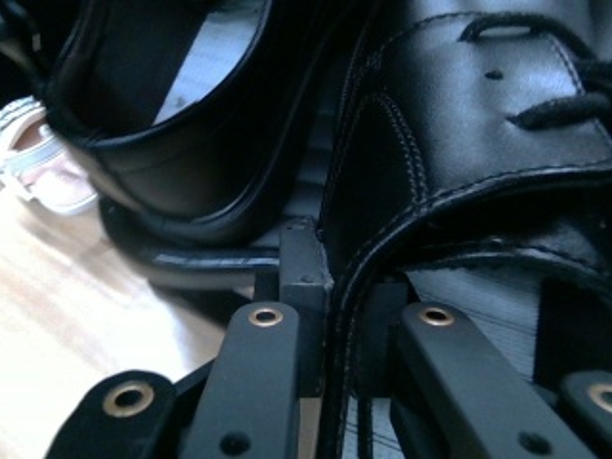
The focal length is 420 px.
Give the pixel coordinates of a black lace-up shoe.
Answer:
(482, 125)

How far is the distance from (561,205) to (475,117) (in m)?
0.02

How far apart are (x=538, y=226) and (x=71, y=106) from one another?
14.9cm

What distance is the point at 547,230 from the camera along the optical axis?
7.7cm

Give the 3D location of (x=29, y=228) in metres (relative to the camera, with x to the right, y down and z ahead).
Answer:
(-0.242, -0.001, 0.354)

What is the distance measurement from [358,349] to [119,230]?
174 millimetres

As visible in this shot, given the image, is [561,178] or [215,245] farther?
[215,245]

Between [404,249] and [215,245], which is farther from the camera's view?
[215,245]

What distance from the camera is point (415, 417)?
6.9cm

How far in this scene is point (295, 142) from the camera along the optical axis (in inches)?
7.68

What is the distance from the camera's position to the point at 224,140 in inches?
5.86

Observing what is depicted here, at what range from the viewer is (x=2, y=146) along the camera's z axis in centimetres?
34.1

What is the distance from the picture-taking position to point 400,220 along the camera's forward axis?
0.255ft

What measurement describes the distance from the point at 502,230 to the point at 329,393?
4.6cm

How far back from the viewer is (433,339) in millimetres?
67

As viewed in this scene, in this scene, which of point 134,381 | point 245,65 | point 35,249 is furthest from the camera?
point 35,249

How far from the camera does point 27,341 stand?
0.966 ft

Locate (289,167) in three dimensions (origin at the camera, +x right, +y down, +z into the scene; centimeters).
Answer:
(-0.8, -3.0, 19.8)
